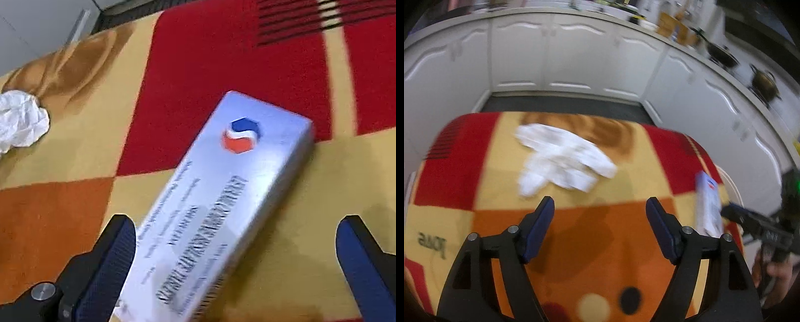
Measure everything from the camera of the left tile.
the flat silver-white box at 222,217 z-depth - 0.139 m
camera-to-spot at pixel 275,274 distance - 0.138 m
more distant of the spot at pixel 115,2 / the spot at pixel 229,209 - the spot at pixel 115,2
